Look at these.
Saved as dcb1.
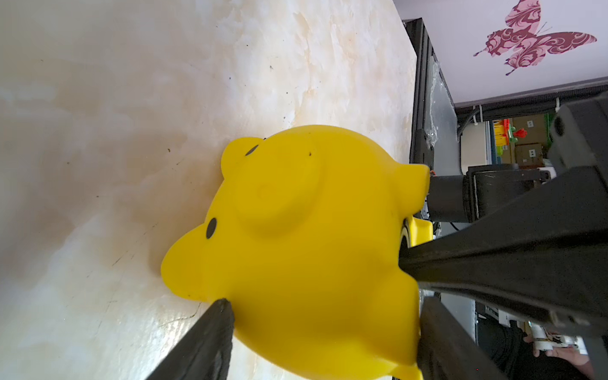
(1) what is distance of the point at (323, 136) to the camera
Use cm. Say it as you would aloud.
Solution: twelve centimetres
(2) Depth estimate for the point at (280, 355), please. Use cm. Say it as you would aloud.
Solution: eleven centimetres
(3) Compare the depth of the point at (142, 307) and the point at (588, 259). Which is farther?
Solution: the point at (142, 307)
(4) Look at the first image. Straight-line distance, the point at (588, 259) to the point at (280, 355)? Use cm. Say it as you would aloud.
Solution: eleven centimetres
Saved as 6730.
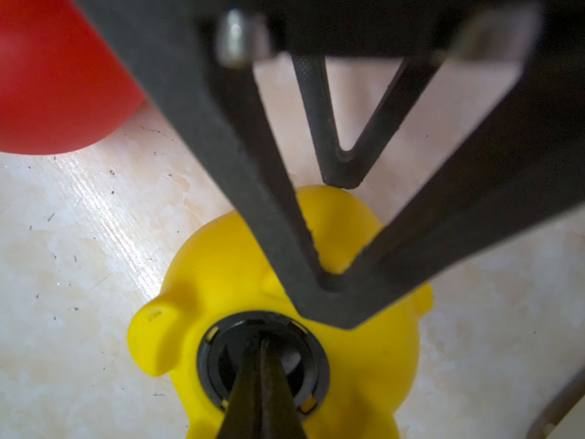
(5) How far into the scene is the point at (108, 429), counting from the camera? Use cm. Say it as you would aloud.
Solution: eighteen centimetres
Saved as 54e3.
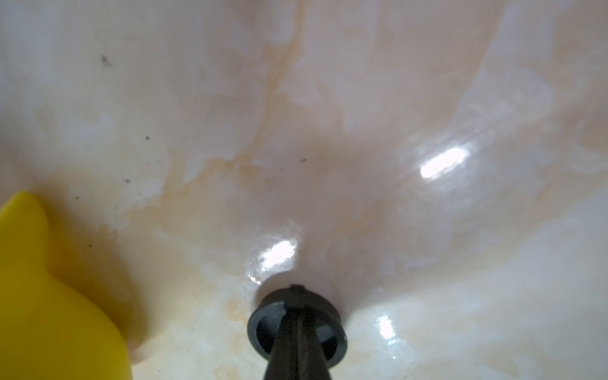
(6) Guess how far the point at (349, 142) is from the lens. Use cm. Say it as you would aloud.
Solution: seven centimetres
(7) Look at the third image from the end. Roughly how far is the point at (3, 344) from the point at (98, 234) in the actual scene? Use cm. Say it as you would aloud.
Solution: four centimetres
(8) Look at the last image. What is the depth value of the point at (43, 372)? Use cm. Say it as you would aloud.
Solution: seven centimetres
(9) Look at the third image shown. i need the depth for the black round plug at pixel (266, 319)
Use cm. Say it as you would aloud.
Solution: nine centimetres
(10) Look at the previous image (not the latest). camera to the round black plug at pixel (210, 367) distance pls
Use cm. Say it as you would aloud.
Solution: nine centimetres
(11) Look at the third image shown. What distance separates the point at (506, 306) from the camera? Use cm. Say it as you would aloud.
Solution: eight centimetres
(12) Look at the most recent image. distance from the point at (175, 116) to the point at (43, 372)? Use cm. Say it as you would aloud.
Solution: eight centimetres
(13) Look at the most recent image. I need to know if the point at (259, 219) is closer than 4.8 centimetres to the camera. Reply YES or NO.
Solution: NO
